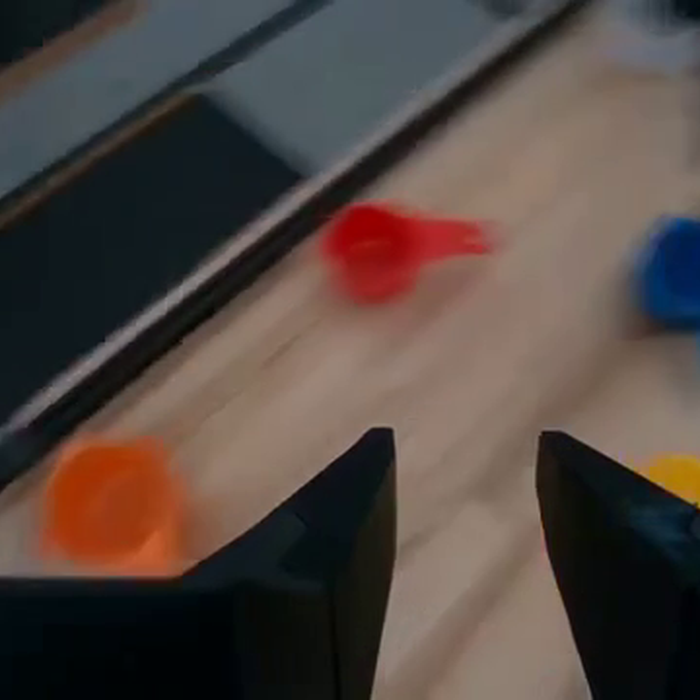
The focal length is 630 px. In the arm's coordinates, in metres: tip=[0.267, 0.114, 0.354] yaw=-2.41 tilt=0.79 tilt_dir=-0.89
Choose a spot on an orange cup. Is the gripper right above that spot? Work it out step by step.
Orange cup: at (111, 489)
Spot straight below the gripper: (410, 605)
Offset right in the picture ≈ -0.220 m
Offset up in the picture ≈ 0.078 m
Picture right, in the arm's axes = (cos(yaw), sin(yaw)) = (cos(-2.41), sin(-2.41)) = (-0.744, -0.668)
Picture up, in the arm's axes = (-sin(yaw), cos(yaw)) = (0.668, -0.744)
Move = offset right * picture right + offset up * picture up = -0.220 * (-0.744, -0.668) + 0.078 * (0.668, -0.744) = (0.216, 0.089) m
New position = tip + move = (0.267, 0.114) + (0.216, 0.089) = (0.483, 0.203) m
Distance to move = sqrt(0.216^2 + 0.089^2) = 0.234 m
Lined up (within 0.02 m)? 0.234 >= 0.02, so no
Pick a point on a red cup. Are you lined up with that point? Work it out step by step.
Red cup: at (384, 242)
Spot straight below the gripper: (410, 605)
Offset right in the picture ≈ -0.025 m
Offset up in the picture ≈ 0.285 m
Picture right, in the arm's axes = (cos(yaw), sin(yaw)) = (cos(-2.41), sin(-2.41)) = (-0.744, -0.668)
Picture up, in the arm's axes = (-sin(yaw), cos(yaw)) = (0.668, -0.744)
Move = offset right * picture right + offset up * picture up = -0.025 * (-0.744, -0.668) + 0.285 * (0.668, -0.744) = (0.209, -0.195) m
New position = tip + move = (0.267, 0.114) + (0.209, -0.195) = (0.476, -0.081) m
Distance to move = sqrt(0.209^2 + (-0.195)^2) = 0.286 m
Lined up (within 0.02 m)? 0.286 >= 0.02, so no
